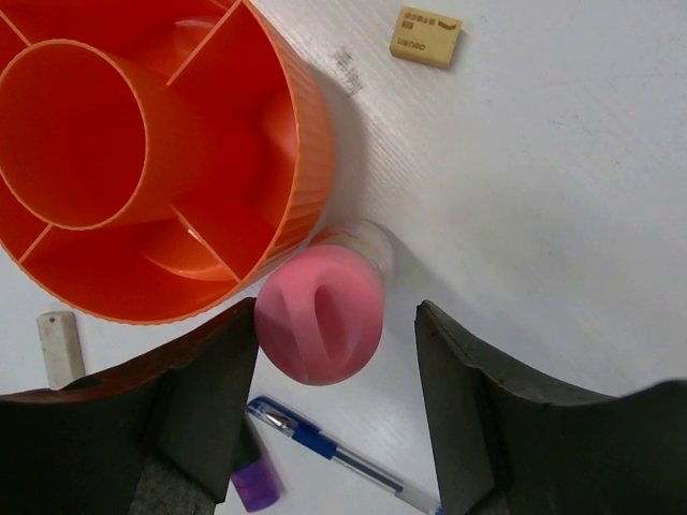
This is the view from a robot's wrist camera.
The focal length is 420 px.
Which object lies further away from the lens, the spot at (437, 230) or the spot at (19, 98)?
the spot at (437, 230)

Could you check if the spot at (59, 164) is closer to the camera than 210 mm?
yes

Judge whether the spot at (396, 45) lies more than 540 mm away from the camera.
no

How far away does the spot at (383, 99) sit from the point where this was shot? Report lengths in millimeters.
235 mm

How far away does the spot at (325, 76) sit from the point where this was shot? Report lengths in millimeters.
238 mm

